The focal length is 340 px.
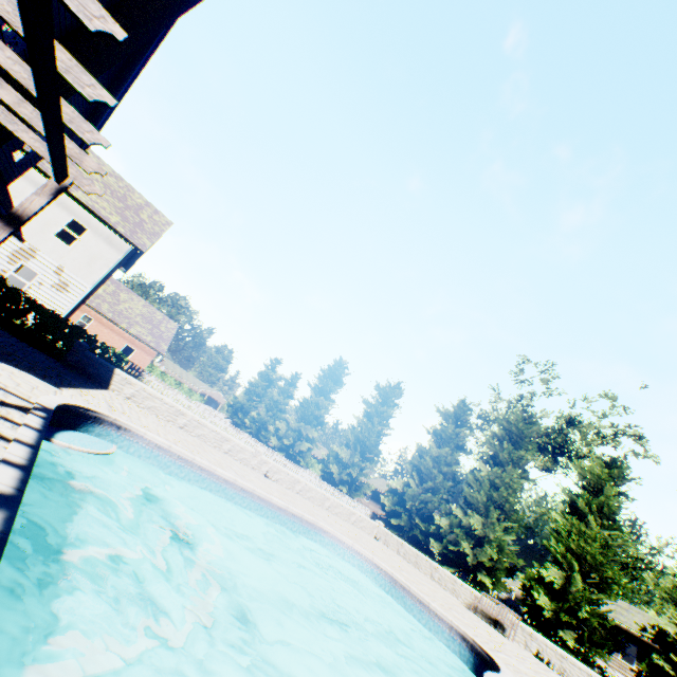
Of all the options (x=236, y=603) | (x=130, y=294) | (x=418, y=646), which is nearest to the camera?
(x=236, y=603)

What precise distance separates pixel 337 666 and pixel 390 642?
8.64 feet

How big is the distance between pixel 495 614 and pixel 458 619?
626 centimetres

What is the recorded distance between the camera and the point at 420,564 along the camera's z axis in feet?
63.6

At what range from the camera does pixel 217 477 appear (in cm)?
1098

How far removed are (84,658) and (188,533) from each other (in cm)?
580

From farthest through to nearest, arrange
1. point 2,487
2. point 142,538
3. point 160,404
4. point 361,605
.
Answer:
point 160,404 > point 361,605 > point 142,538 > point 2,487

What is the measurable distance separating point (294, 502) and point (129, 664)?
9.34m

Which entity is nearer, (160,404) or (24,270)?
(160,404)

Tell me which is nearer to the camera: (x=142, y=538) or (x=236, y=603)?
(x=142, y=538)

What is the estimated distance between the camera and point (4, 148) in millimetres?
9633

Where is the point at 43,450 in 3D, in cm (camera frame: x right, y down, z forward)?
(-602, 228, 692)

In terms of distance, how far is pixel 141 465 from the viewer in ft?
31.7

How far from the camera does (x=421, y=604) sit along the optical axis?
11.5 metres

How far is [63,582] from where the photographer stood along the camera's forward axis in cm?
555

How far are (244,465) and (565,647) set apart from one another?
1666 cm

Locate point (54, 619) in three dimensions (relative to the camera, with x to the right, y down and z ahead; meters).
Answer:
(-4.42, 4.37, 5.27)

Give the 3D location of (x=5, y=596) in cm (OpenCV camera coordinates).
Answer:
(-493, 382, 502)

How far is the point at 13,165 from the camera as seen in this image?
10.7 m

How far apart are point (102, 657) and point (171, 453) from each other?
537 cm

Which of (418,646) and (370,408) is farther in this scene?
(370,408)

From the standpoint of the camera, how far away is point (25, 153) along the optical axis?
35.9 ft

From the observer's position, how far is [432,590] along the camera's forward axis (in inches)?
573
